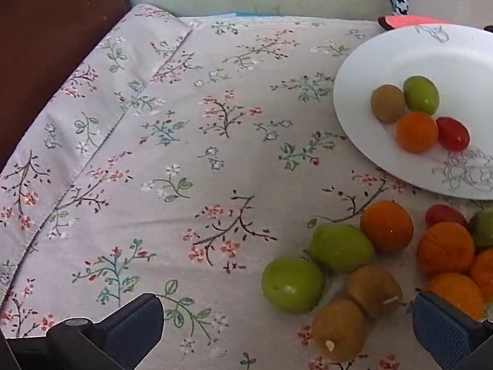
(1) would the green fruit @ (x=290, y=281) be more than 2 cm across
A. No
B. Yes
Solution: B
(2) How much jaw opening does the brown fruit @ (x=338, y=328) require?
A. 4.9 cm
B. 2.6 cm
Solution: B
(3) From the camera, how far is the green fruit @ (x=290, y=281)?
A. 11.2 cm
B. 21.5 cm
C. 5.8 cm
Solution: B
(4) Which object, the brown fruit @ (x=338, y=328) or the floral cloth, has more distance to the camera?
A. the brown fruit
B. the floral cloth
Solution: B
